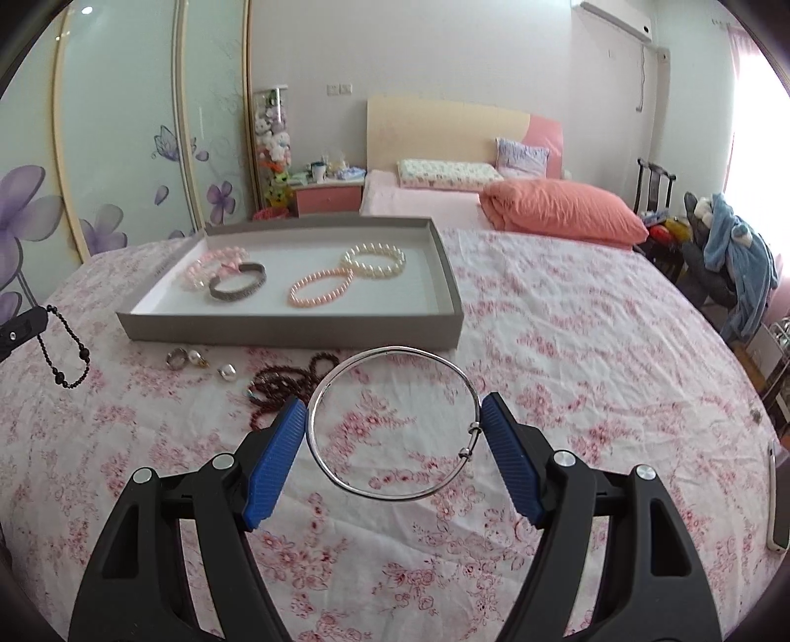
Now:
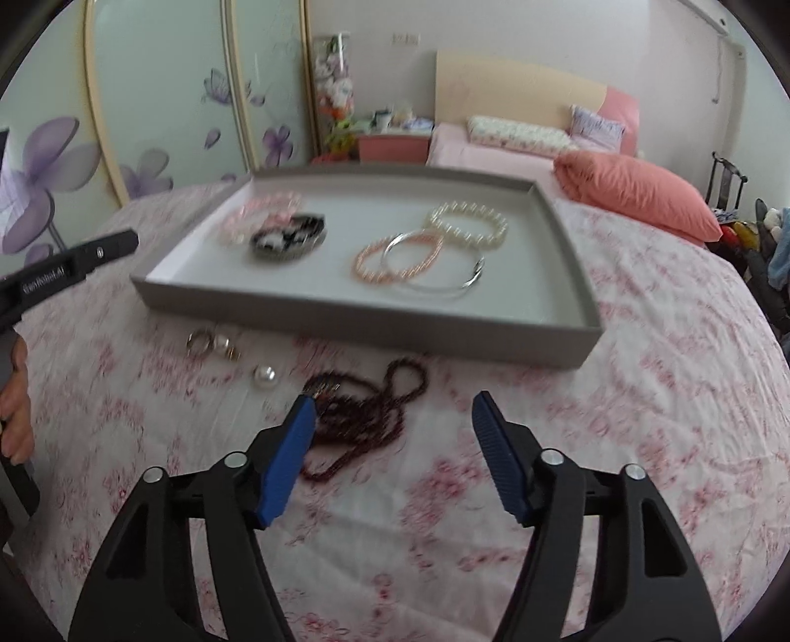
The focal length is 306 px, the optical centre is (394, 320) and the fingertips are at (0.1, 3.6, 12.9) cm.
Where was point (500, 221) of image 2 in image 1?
[399, 255]
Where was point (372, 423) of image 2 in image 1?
[300, 394]
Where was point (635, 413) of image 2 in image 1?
[512, 375]
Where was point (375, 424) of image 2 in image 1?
[303, 395]
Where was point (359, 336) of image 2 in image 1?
[291, 340]
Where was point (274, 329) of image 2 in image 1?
[231, 345]
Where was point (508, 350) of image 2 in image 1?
[394, 338]
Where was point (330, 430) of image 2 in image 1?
[273, 402]
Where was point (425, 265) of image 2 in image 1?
[341, 291]
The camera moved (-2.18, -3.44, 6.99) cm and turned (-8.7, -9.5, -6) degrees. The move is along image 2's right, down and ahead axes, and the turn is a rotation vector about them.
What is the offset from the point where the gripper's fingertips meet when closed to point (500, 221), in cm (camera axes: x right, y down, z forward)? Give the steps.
Same point in image 1: (399, 255)
Lens distortion: too large to triangulate
Depth ≈ 24.9 cm
Right of the camera ≈ 9.4 cm
Down from the camera ≈ -8.8 cm
From the fingertips = (right, down, depth) - fingertips = (9.4, -8.8, 24.9) - (0.1, 3.6, 12.9) = (9.3, -12.4, 12.0) cm
Between the fingers? no
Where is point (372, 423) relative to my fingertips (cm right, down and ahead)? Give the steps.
Same point in image 1: (300, 394)
Lens distortion: small
Corrected for the turn = (300, 394) rotated by (8.7, 9.5, 6) degrees = (350, 337)
Shift in y = 337 - 423 = -86 px
Pixels from centre = 337 - 320 = 17 px
Depth = (focal length × move down - pixels from centre × move ahead) / shift = (306 × (-3.44) - 17 × 6.99) / (-86) = (-1052.64 - 118.83) / (-86) = -1171.47 / (-86) = 13.6 cm
Right of the camera ≈ -1.0 cm
Down from the camera ≈ 4.8 cm
From the fingertips = (right, down, depth) - fingertips = (-1.0, 4.8, 13.6) - (0.1, 3.6, 12.9) = (-1.1, 1.2, 0.7) cm
Between the fingers? maybe
